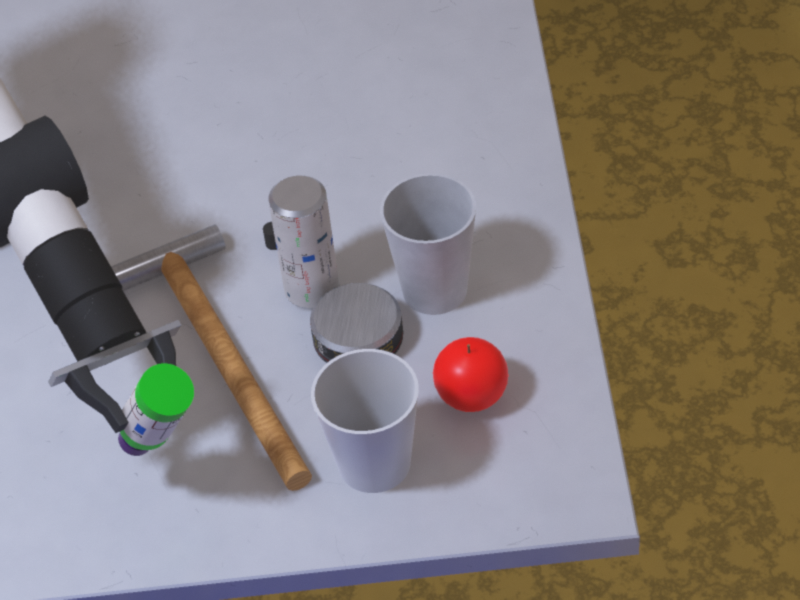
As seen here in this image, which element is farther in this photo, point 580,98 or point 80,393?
point 580,98

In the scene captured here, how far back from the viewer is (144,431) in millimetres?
1578

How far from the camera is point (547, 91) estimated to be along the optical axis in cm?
199.6

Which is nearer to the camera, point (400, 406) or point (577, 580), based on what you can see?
point (400, 406)

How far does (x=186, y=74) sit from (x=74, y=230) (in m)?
0.472

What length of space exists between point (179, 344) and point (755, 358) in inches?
45.92

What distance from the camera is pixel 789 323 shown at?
9.066ft

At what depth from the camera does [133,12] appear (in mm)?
2125

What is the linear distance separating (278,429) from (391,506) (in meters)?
0.124

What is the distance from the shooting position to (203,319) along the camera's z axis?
1.790 meters

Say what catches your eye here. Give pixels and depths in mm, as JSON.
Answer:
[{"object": "cup", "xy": [368, 405], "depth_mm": 1690}]

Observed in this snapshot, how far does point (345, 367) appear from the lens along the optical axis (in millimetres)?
1654

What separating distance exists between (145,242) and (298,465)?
342 mm

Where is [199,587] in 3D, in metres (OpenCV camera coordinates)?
(-0.171, 0.245, 1.633)

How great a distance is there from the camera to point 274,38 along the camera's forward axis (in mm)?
2080

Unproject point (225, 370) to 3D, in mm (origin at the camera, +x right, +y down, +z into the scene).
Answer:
(-160, 65, 1752)

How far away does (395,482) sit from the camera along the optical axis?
5.493 feet

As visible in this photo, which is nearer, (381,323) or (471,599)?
(381,323)
